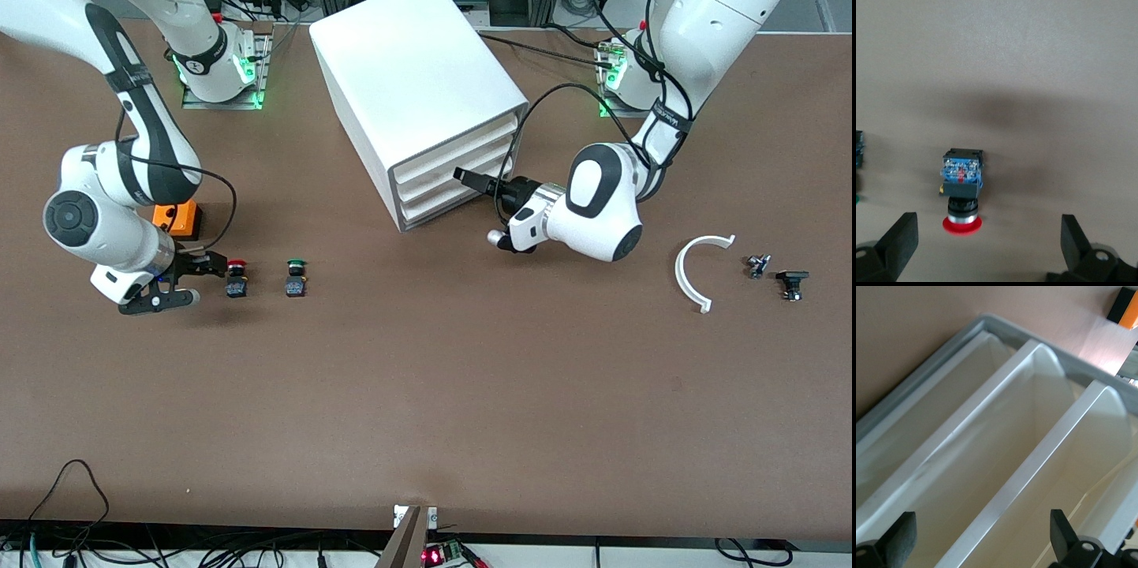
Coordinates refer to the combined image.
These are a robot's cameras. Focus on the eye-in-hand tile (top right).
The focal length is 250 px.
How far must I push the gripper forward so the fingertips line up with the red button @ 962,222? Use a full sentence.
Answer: To be level with the red button @ 962,222, the gripper must still advance 6.5 cm.
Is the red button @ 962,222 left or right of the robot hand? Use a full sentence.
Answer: With the gripper as reference, the red button @ 962,222 sits to the left.
